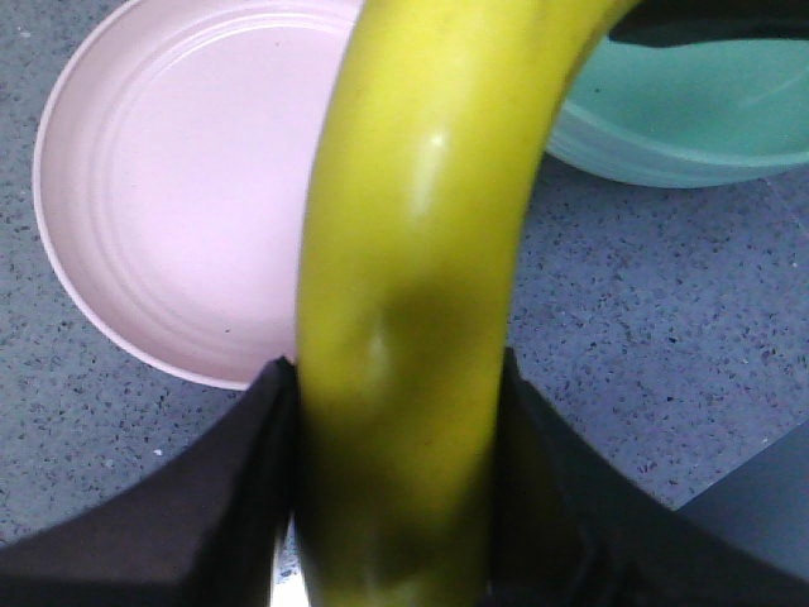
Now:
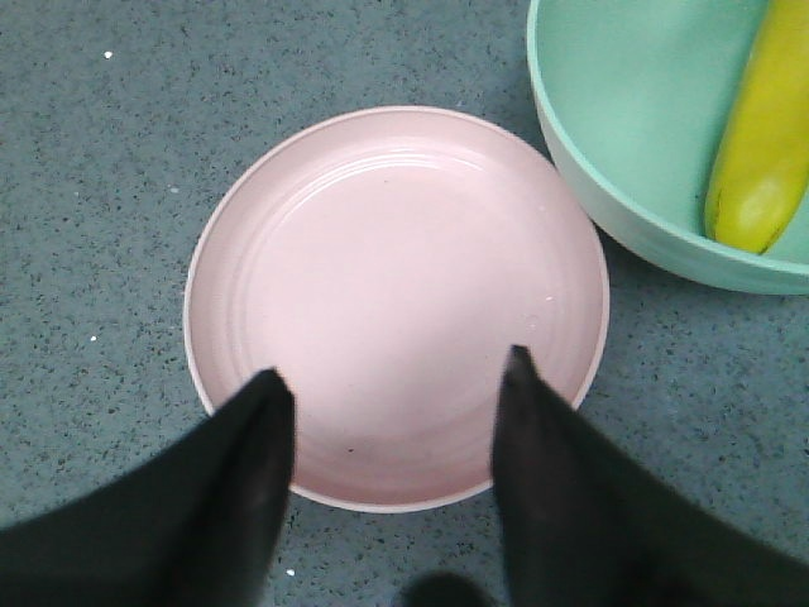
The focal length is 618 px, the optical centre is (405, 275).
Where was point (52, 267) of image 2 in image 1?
out of view
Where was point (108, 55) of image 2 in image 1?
out of view
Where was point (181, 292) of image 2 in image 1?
[33, 153]
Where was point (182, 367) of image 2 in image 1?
[35, 237]
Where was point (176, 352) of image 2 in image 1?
[28, 220]
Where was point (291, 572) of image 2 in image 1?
[159, 451]
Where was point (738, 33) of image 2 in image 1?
out of view
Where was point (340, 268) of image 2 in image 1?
[221, 138]
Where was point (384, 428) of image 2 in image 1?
[265, 309]
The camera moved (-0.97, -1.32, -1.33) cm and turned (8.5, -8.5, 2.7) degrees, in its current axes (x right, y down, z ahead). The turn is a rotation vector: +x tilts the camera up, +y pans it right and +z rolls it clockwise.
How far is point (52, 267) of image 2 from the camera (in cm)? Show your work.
Match in image 1: out of view, so can't triangulate
Depth ≈ 34.5 cm
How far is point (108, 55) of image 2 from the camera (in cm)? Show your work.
Match in image 1: out of view, so can't triangulate
Depth ≈ 40.1 cm
